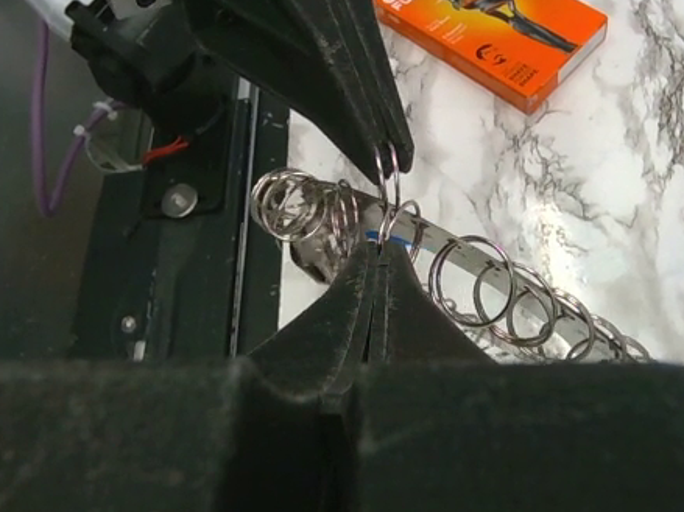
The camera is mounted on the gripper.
TCP lateral offset to the orange razor box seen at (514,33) ... Right 9.6 cm
the orange razor box approach-axis distance ahead of gripper ... 32.2 cm
